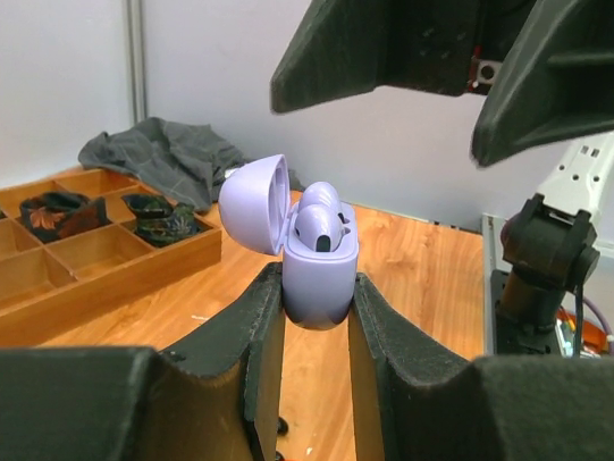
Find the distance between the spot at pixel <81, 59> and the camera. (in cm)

About 78.4 cm.

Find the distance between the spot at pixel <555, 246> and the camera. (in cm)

About 43.9 cm.

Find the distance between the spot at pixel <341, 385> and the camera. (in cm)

About 41.7 cm.

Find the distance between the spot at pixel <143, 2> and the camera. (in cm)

About 85.1 cm.

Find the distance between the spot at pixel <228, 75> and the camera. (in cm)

About 85.6 cm.

